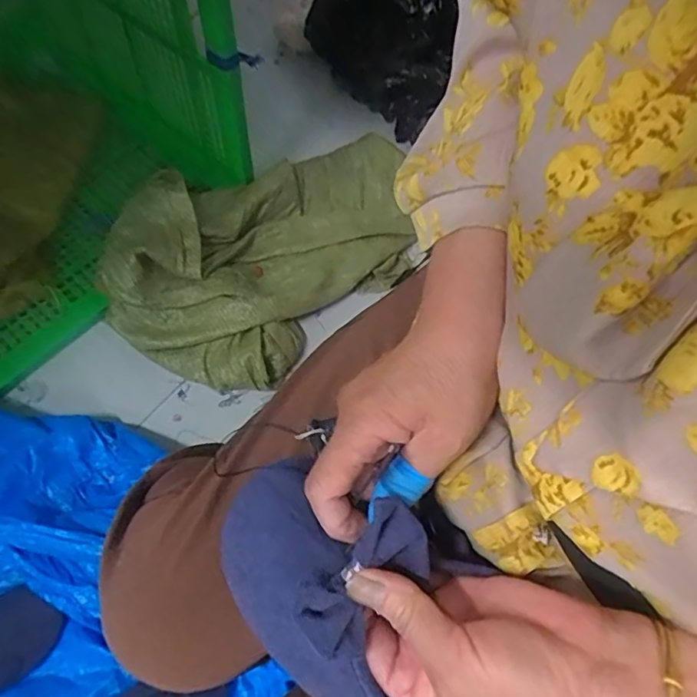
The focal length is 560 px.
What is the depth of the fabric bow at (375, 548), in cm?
26.4
